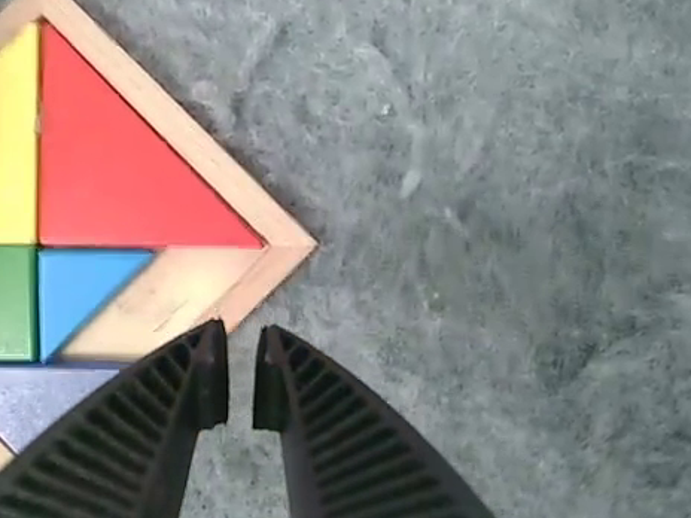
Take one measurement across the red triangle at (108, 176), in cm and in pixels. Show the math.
Physical span ≈ 4.8 cm
Edges: (42, 243), (154, 132)
Apparent span = √((154 − 42)² + (243 − 132)²) = 158 px
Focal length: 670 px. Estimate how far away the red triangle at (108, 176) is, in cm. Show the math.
Distance = focal length × physical span ÷ apparent span = 670 × 4.8 ÷ 158 = 20.4 cm
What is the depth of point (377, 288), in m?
0.212
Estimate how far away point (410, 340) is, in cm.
21.1
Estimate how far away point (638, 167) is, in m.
0.209
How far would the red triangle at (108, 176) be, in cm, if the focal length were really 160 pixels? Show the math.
Distance = focal length × physical span ÷ apparent span = 160 × 4.8 ÷ 158 = 4.9 cm
